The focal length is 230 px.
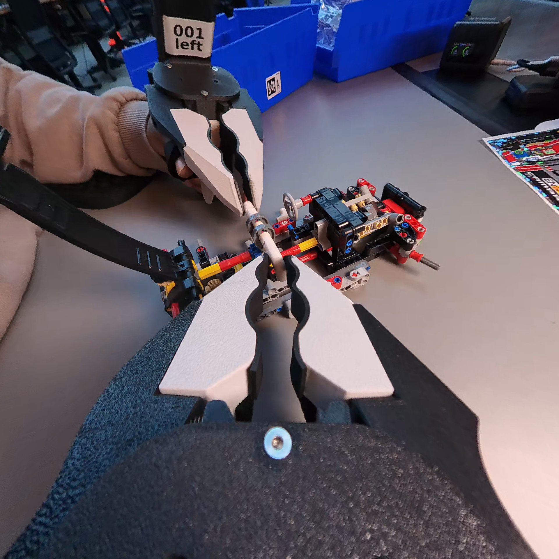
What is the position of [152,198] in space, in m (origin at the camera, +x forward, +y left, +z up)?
(0.311, 0.169, 0.107)

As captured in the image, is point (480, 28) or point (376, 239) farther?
point (480, 28)

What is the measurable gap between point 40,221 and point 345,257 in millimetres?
180

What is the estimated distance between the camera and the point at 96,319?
0.694 ft

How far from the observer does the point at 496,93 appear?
352mm

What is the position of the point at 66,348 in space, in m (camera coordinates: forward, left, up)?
(0.198, 0.180, -0.058)

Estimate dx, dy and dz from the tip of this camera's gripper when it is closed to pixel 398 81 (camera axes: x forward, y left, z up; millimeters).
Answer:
(270, -215, 342)

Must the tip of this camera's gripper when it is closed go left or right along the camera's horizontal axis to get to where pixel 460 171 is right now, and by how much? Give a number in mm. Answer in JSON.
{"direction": "right", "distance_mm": 202}

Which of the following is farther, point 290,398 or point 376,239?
point 376,239

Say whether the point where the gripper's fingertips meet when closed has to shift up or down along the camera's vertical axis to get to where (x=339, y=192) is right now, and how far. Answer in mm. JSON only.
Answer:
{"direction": "up", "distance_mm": 58}

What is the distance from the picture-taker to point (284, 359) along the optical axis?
0.169 m

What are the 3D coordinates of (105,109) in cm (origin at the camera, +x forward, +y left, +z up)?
(26.7, 19.8, 19.4)

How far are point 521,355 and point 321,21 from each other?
0.645 metres

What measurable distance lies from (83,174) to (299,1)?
56.7cm

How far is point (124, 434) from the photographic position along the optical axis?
54 mm

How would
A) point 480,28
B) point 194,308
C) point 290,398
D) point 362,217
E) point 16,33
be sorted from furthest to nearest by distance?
point 16,33 → point 480,28 → point 362,217 → point 290,398 → point 194,308

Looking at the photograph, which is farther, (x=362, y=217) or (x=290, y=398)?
(x=362, y=217)

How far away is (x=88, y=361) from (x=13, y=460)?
67 mm

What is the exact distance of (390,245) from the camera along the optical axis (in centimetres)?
19.9

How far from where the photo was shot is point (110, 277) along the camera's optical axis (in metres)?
0.239

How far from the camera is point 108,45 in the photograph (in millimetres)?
3925

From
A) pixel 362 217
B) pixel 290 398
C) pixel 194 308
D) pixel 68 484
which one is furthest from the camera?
pixel 362 217

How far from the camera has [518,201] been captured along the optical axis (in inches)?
8.88

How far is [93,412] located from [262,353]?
0.394 feet

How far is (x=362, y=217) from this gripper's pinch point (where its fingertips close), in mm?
76

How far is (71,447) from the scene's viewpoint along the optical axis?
154 millimetres

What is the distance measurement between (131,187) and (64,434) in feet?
0.925
